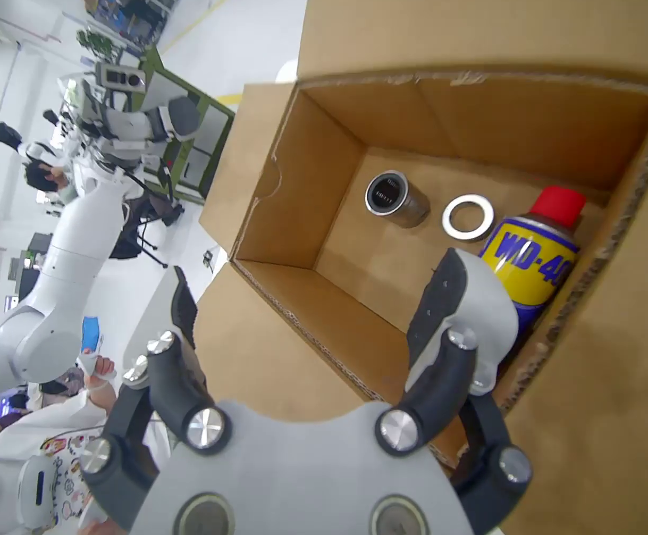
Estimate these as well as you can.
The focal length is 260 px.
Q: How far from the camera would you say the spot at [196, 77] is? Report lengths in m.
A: 2.571 meters or so.
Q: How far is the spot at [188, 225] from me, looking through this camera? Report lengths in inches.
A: About 87.9 inches.
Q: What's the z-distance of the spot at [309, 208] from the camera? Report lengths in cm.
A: 35.9 centimeters from the camera.
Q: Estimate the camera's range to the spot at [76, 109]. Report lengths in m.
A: Close to 0.258 meters.
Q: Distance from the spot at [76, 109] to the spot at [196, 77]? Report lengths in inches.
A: approx 126.9 inches
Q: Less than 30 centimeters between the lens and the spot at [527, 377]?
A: Yes
